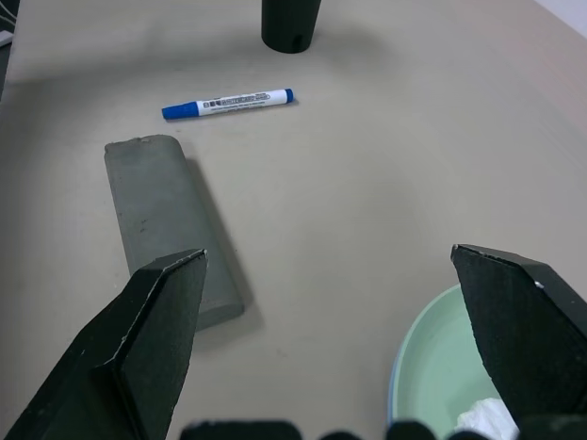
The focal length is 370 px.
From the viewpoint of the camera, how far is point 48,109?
0.294 meters

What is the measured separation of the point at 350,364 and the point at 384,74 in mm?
307

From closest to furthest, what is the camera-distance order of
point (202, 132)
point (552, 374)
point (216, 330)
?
point (552, 374), point (216, 330), point (202, 132)

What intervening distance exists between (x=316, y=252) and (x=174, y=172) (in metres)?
0.112

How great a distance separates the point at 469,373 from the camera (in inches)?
8.49

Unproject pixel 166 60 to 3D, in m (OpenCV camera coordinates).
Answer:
(-0.122, -0.153, 0.352)

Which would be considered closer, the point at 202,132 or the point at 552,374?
the point at 552,374

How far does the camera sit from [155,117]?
0.997 ft

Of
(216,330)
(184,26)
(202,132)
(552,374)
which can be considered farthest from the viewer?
(184,26)

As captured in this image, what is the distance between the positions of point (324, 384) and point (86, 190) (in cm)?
20.1

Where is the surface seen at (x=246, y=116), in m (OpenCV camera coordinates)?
(-0.041, -0.090, 0.322)

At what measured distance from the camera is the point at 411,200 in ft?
0.970

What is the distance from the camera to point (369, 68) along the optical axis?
15.64 inches

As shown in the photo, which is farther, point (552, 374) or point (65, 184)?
point (65, 184)

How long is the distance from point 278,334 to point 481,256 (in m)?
0.150

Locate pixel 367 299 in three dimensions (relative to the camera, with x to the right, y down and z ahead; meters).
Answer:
(0.048, 0.051, 0.238)

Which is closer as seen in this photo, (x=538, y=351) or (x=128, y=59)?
(x=538, y=351)

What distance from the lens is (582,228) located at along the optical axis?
1.030ft

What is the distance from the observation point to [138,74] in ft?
1.098

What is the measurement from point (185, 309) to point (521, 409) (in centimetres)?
7.5

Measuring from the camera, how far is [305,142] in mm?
314

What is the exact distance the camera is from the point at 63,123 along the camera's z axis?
0.287m

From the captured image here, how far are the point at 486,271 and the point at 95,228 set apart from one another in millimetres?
229
